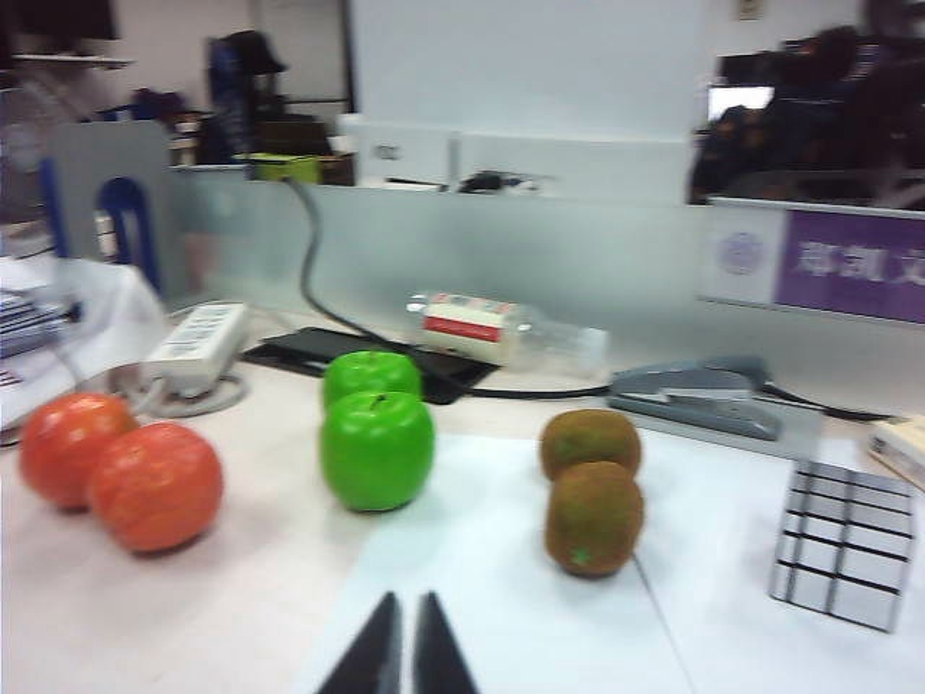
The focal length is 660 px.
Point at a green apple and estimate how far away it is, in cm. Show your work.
Pixel: (377, 434)
Edges: (377, 393), (377, 509)
Size in the image = 509 - 393 = 116 px
Physical size: about 7.5 cm
Distance = focal length * physical size / size in the image = 660 * 7.5 / 116 = 42.7 cm
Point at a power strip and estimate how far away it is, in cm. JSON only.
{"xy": [191, 360], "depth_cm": 59.1}
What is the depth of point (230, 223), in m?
0.857
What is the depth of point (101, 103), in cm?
405.6
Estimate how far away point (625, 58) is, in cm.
69.3
